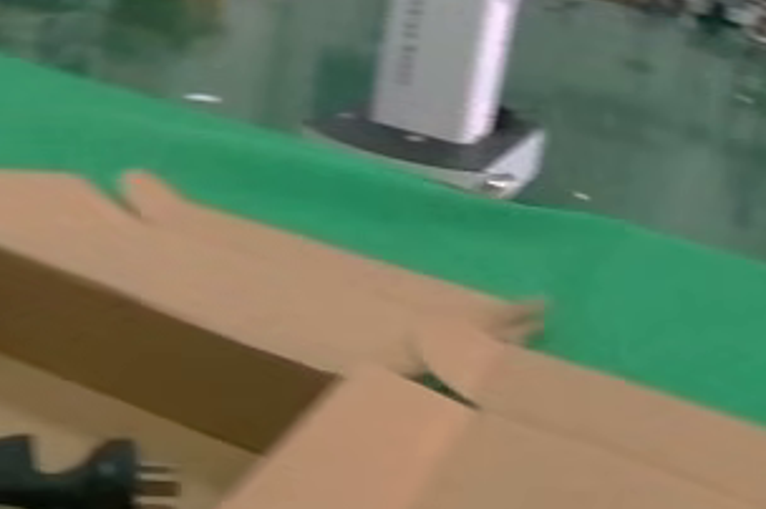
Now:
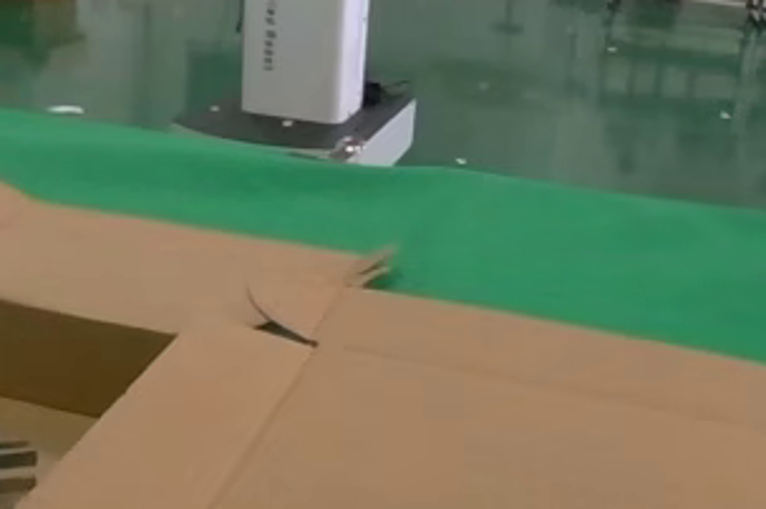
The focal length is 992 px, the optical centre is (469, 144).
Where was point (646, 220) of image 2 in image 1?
out of view
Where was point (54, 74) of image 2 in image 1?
[193, 61]
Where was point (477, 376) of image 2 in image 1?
[648, 469]
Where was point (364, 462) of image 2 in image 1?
out of view
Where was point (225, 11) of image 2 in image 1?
[362, 18]
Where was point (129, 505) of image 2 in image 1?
out of view
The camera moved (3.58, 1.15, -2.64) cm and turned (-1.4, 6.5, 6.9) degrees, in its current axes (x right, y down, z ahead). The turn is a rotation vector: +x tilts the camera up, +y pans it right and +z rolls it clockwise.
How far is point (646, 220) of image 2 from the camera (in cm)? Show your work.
Same point in image 1: out of view, so can't triangulate
Estimated depth ≈ 75.8 cm
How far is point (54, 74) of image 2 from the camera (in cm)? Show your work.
Same point in image 1: (193, 61)
Lens distortion: small
Without the rotation = (193, 61) rotated by (1.4, -6.5, -6.9) degrees = (57, 75)
Shift in x = 57 − 54 = 3 px, too small to triangulate
Estimated depth ≈ 389.3 cm
